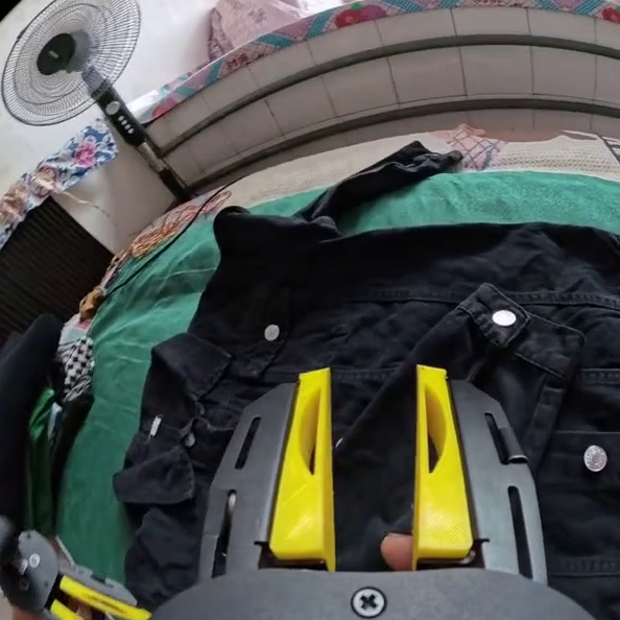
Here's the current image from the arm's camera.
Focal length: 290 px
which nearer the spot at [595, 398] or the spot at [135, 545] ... spot at [595, 398]
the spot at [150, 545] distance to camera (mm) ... 252
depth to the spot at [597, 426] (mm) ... 137
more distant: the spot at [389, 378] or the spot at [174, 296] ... spot at [174, 296]
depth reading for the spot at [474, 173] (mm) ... 380
